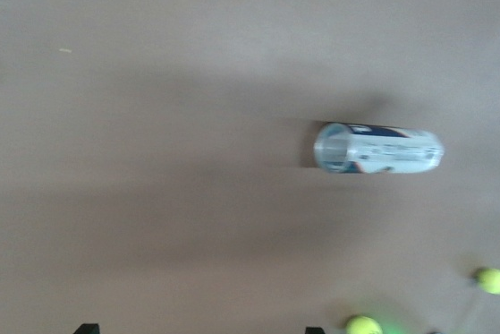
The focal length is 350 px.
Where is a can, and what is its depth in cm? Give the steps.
Position in the image: (379, 149)
Opposite edges: (371, 173), (376, 126)
Span in the image = √((376 - 371)² + (173 - 126)²) = 47 px
Physical span ≈ 7.2 cm
Distance from the camera = focal length × physical span / span in the image = 350 × 7.2 / 47 = 53.6 cm
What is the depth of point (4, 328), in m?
0.475
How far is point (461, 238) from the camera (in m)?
0.858
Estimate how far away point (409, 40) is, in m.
0.542
